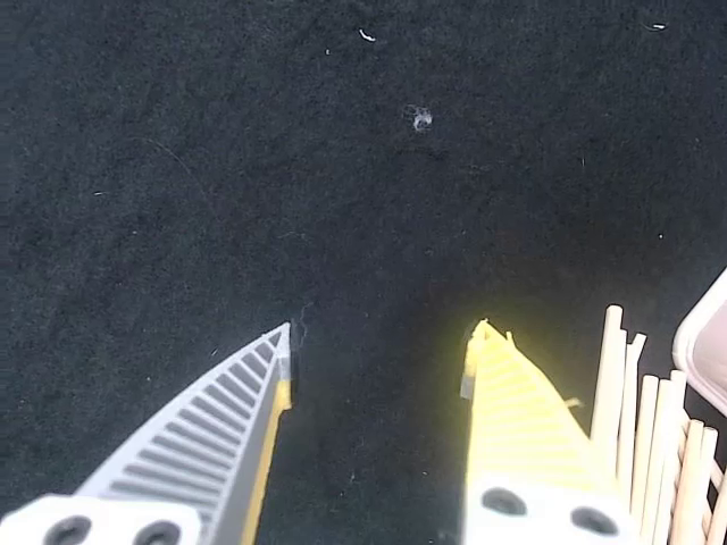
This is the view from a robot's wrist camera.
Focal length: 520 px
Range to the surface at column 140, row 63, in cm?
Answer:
19.1cm
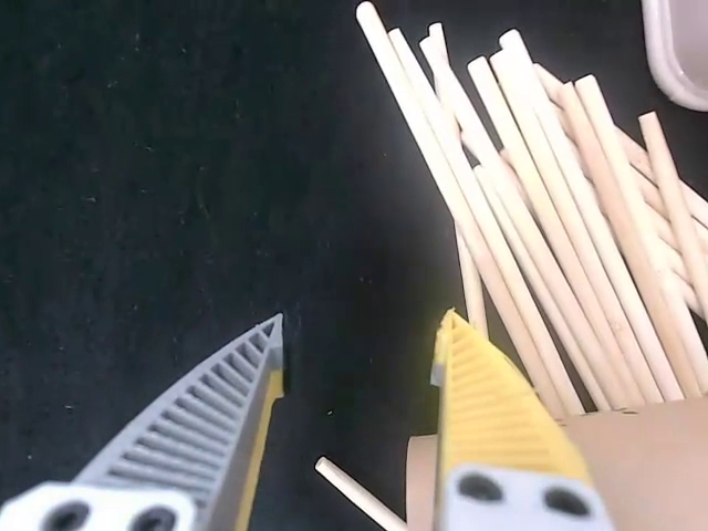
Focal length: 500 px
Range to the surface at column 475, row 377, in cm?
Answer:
11.1cm
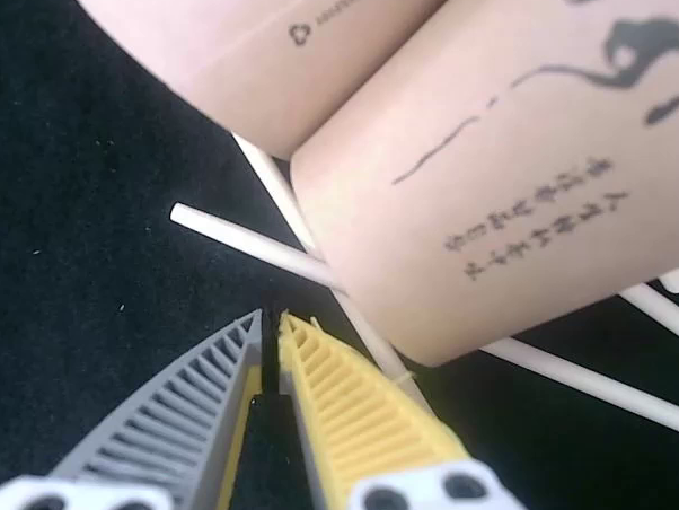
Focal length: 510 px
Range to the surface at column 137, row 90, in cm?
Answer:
15.7cm
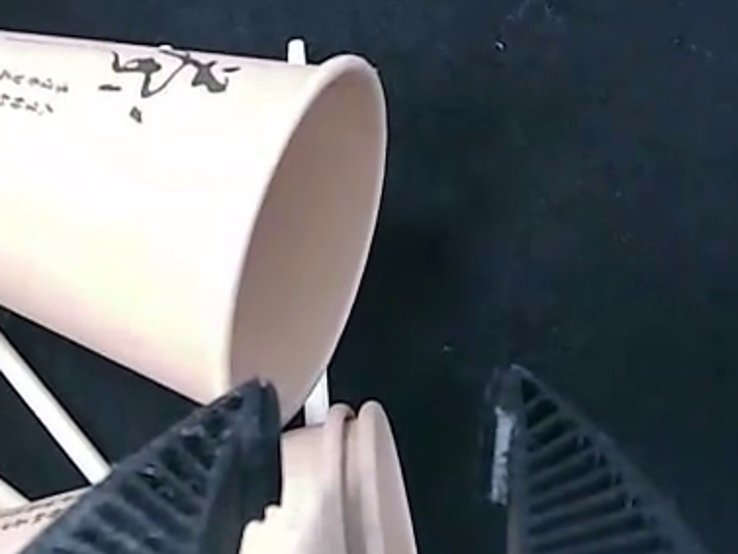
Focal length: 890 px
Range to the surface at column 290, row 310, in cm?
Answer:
20.7cm
